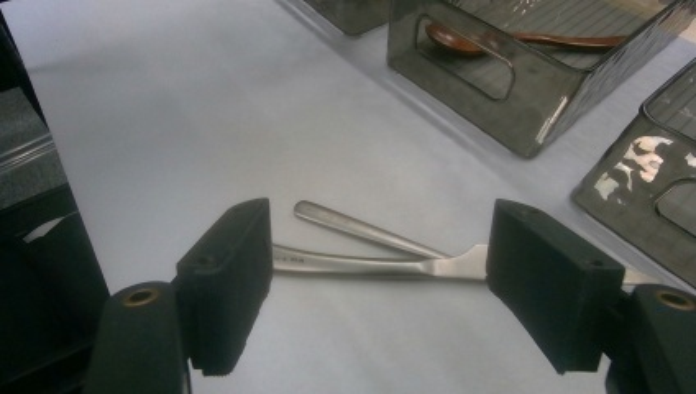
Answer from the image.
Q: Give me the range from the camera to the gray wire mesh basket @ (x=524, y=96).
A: 220mm
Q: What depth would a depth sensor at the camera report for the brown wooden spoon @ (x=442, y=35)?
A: 305mm
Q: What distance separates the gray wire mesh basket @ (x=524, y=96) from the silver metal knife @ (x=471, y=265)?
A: 110mm
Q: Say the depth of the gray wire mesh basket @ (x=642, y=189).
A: 189mm
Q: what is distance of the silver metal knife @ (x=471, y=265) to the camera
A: 208mm
